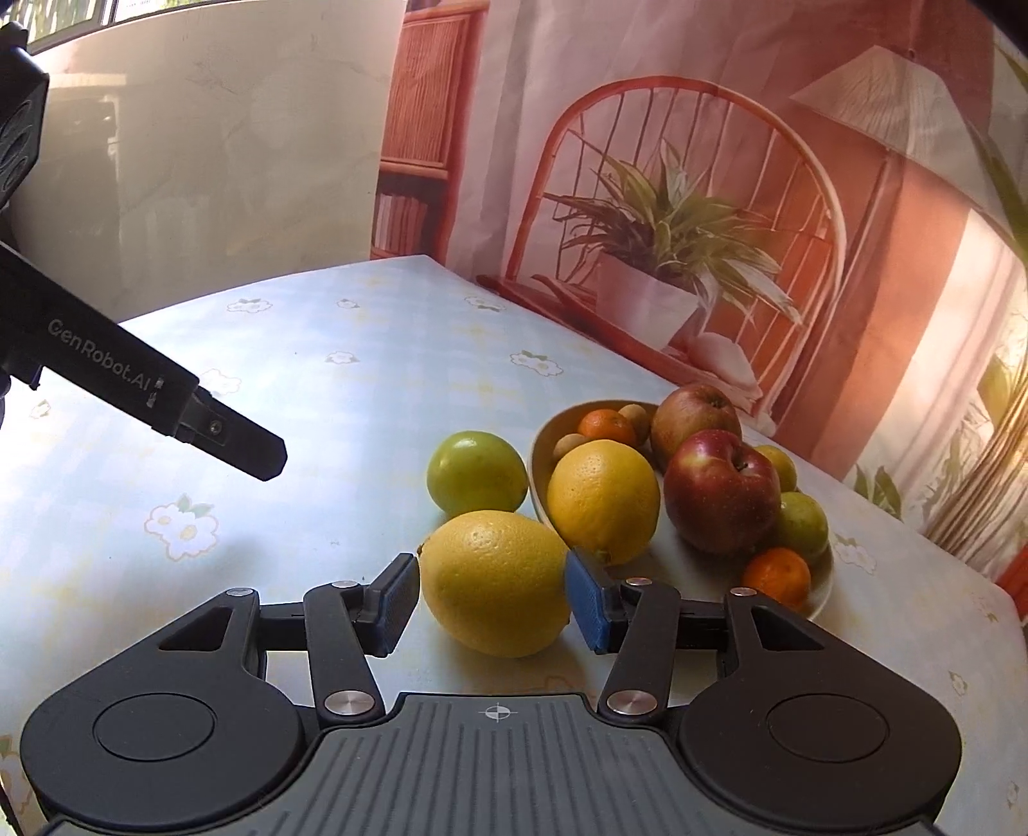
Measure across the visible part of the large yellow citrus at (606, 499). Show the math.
True span ≈ 5.4 cm
Opposite edges: (552, 474), (657, 523)
Span in pixels = √((657 − 552)² + (523 − 474)²) = 116 px
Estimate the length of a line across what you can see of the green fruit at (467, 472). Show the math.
True span ≈ 4.8 cm
Opposite edges: (426, 477), (524, 467)
Span in pixels = √((524 − 426)² + (477 − 467)²) = 99 px
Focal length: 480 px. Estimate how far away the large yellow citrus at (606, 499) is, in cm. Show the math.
Depth = focal length × true span / span in pixels = 480 × 5.4 / 116 = 22.3 cm
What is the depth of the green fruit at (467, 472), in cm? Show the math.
Depth = focal length × true span / span in pixels = 480 × 4.8 / 99 = 23.3 cm
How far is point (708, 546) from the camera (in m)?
0.227
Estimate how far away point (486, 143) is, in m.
0.580
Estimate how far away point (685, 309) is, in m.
0.510
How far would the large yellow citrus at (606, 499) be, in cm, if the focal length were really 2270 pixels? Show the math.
Depth = focal length × true span / span in pixels = 2270 × 5.4 / 116 = 105.7 cm
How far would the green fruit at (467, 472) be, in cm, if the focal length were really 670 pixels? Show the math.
Depth = focal length × true span / span in pixels = 670 × 4.8 / 99 = 32.5 cm
